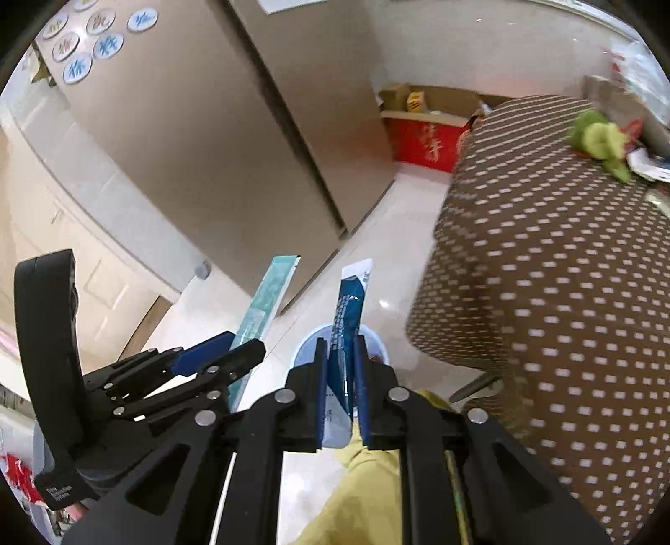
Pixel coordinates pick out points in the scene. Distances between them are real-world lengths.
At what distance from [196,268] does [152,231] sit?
35.7cm

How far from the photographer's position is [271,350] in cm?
94.8

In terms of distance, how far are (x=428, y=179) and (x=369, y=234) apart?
445 millimetres

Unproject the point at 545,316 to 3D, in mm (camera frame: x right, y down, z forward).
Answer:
(105, 19, 97)

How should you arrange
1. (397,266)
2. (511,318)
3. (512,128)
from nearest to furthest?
(511,318) < (512,128) < (397,266)

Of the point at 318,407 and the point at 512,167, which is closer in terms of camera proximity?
the point at 318,407

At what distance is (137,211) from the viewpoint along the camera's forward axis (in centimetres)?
95.4

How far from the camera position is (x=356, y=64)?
0.71 metres

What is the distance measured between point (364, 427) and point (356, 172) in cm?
102.2

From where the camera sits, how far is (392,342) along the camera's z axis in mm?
821

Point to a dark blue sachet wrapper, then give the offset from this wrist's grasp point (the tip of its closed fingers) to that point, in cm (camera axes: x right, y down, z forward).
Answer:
(350, 310), offset (0.7, -2.0, 0.9)

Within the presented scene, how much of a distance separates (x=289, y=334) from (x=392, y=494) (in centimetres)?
77.6

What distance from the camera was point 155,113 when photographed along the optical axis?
0.38 metres

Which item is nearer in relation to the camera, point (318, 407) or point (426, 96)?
point (318, 407)

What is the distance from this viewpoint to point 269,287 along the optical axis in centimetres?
21.3

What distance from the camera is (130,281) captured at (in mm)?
1240

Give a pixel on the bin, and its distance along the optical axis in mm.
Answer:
(306,348), 661 mm

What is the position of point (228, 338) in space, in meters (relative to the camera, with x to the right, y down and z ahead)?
(-0.085, 0.046, 0.188)

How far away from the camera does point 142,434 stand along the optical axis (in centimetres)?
6.3
